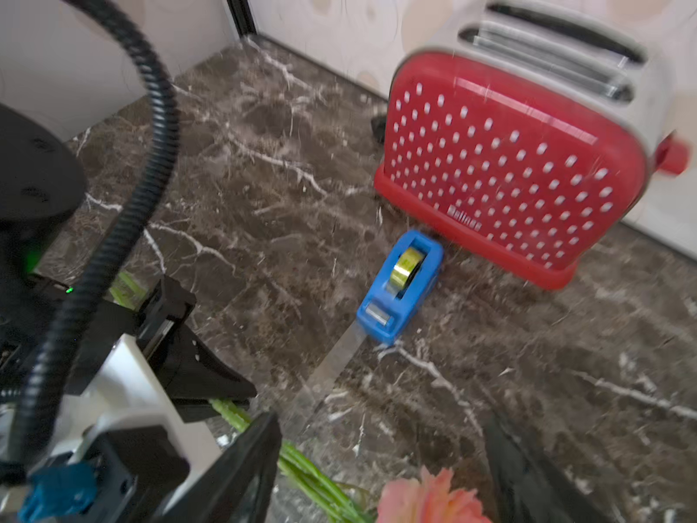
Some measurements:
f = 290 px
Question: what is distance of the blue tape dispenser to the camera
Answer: 0.307 m

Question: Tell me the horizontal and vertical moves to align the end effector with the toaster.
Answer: right: 0.120 m and up: 0.059 m

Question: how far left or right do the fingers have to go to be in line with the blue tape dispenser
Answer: right: 0.024 m

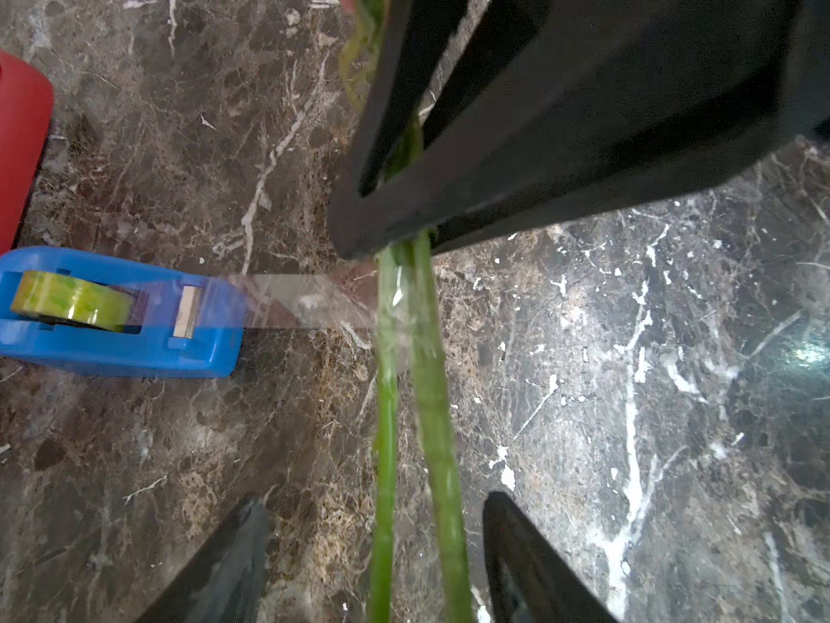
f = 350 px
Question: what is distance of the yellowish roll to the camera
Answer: 0.159 m

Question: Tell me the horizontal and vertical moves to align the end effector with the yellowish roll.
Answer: left: 0.148 m and up: 0.022 m

